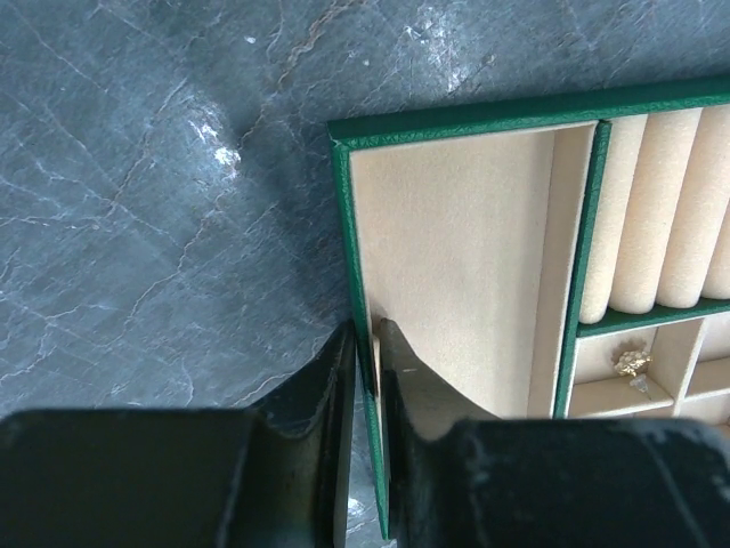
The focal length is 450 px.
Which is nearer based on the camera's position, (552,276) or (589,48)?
(589,48)

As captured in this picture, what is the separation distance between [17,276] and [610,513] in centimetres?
15.5

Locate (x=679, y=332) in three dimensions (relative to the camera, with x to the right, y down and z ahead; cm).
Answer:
(11.4, 2.1, 16.4)

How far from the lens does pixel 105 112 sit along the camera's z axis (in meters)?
0.112

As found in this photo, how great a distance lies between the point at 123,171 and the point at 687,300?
18.1 centimetres

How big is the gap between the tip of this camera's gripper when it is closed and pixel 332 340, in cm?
2.7

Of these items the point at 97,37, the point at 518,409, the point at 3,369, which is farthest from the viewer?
the point at 518,409

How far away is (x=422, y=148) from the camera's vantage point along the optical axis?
0.123 meters

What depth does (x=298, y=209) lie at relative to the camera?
0.430 feet

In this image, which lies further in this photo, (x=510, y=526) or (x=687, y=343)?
(x=687, y=343)

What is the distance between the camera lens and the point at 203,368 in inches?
6.02

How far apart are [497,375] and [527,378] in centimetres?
1.3

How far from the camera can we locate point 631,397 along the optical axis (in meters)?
0.172

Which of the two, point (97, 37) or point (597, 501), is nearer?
point (597, 501)

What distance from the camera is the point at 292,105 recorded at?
0.118m

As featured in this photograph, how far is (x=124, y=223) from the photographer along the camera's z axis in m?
0.126

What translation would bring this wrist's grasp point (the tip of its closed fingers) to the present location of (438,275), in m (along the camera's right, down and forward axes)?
(0.023, -0.018, -0.006)

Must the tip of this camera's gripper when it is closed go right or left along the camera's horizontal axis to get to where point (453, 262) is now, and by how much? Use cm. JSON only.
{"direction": "right", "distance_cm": 2.8}

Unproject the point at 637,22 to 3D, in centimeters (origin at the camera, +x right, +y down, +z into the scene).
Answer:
(7.2, -6.8, 12.0)

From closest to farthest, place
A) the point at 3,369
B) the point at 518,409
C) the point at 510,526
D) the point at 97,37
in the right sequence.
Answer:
the point at 510,526, the point at 97,37, the point at 3,369, the point at 518,409

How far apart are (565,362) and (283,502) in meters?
0.127

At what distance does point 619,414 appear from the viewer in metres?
0.171

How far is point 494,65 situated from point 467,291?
0.068 meters

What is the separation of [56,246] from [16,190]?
0.057 ft

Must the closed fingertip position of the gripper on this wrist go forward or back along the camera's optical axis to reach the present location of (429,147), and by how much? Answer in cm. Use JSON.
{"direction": "back", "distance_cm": 2.6}

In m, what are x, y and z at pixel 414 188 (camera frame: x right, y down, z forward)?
(0.012, -0.025, 0.129)

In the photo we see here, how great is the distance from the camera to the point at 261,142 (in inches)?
4.75
